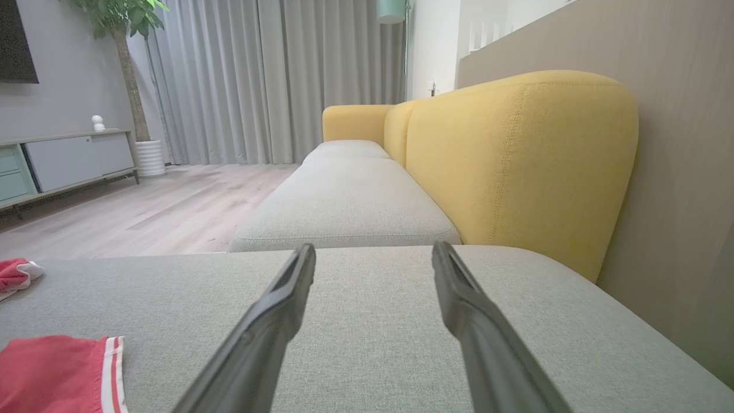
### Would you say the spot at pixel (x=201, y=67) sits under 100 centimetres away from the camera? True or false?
False

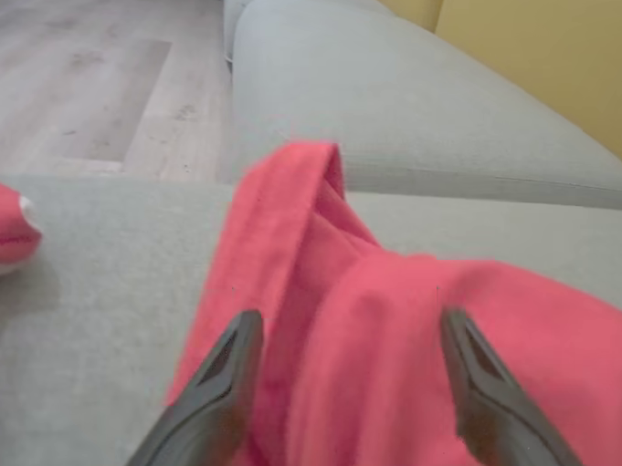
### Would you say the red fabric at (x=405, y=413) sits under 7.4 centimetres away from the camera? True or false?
False

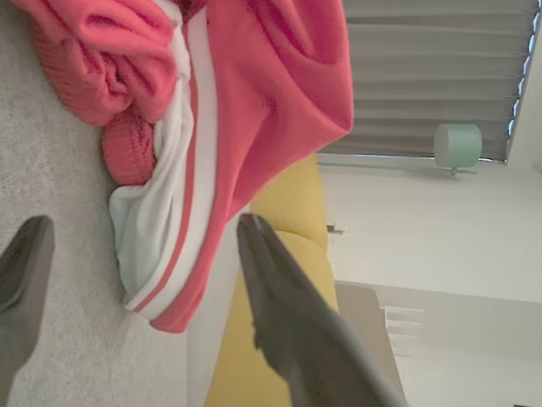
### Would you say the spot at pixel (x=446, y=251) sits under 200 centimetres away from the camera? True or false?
False

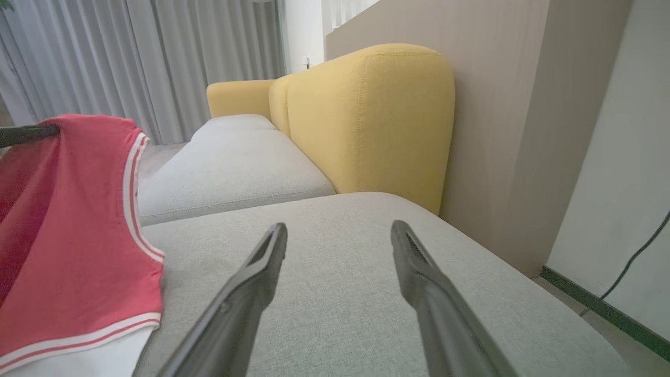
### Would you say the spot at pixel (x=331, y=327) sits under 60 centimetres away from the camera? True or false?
True

